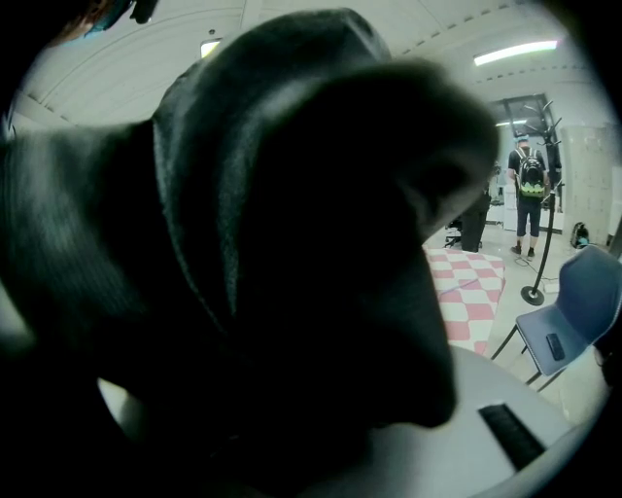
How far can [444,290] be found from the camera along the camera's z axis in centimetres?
40.5
